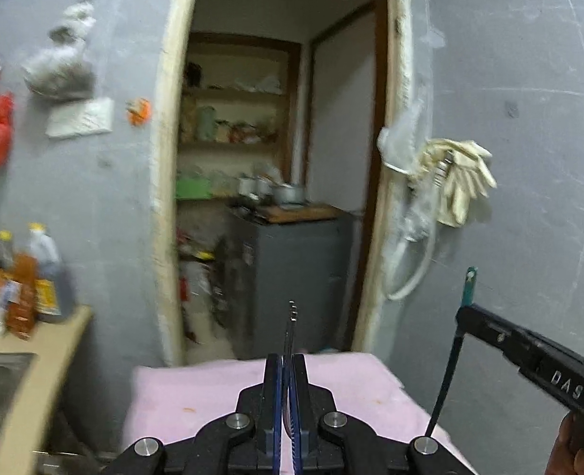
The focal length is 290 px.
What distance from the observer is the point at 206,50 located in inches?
67.68

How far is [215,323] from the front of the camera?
70.98 inches

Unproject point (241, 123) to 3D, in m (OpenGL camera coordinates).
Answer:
(-0.354, 0.833, -1.981)

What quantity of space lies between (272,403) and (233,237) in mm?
1449

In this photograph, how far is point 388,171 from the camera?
3.052 feet

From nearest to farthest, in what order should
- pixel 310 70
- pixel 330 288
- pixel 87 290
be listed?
pixel 87 290, pixel 330 288, pixel 310 70

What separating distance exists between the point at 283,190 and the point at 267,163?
0.701m

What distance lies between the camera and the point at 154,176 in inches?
26.18

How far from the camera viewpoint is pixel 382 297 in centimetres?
101.5

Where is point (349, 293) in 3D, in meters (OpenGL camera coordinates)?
(0.294, -0.278, -1.450)

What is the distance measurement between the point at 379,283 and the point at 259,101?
1.624m

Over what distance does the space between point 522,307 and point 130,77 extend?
114.6cm

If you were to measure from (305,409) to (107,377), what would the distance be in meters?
0.929

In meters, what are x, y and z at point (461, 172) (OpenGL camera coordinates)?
(0.473, 0.202, -0.714)

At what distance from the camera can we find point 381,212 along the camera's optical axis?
3.195ft

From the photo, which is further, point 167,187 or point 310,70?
point 310,70

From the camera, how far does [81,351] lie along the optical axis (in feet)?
2.144

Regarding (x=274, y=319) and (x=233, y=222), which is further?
(x=233, y=222)

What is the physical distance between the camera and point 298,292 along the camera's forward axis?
4.308ft

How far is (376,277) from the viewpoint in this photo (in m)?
1.005

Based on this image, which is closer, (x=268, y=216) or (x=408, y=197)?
(x=408, y=197)

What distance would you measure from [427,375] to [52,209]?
4.196ft

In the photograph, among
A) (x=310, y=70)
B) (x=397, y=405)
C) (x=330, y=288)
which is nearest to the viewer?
(x=397, y=405)
